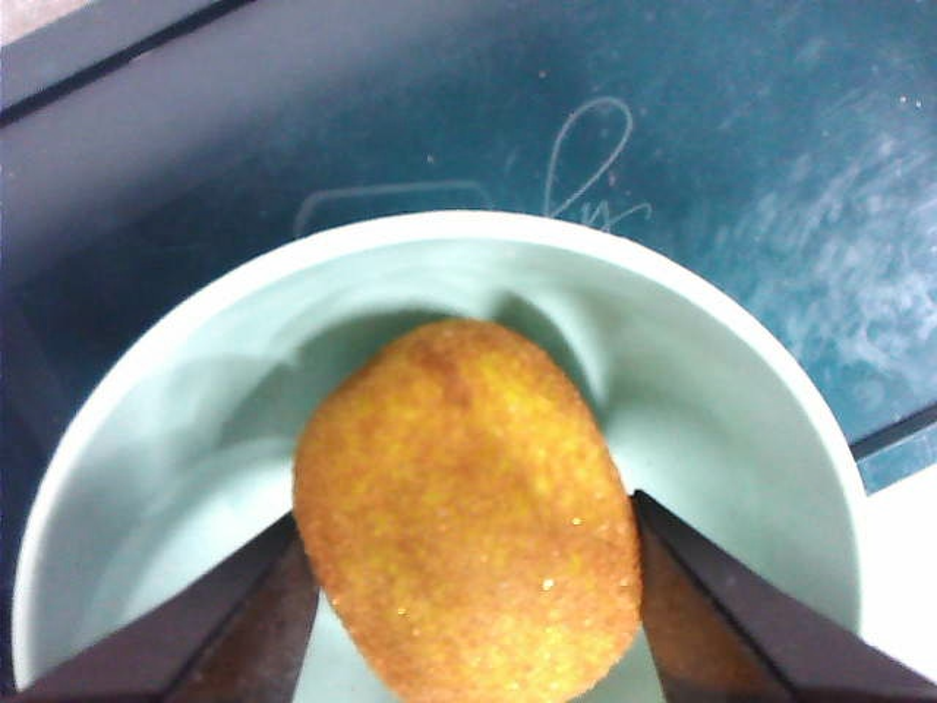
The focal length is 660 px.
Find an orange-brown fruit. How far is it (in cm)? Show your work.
Pixel: (469, 513)
Edges: (328, 597), (610, 456)
Span in pixels = √((610 - 328)² + (597 - 456)²) = 315 px
Physical span ≈ 4.8 cm
Distance from the camera = focal length · physical span / span in pixels = 660 · 4.8 / 315 = 10.1 cm
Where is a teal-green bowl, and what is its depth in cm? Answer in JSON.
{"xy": [732, 381], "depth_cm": 9.8}
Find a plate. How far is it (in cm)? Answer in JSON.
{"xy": [703, 425], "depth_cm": 11.0}
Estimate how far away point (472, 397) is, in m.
0.10
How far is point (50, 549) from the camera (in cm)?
8.9
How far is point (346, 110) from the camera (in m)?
0.14
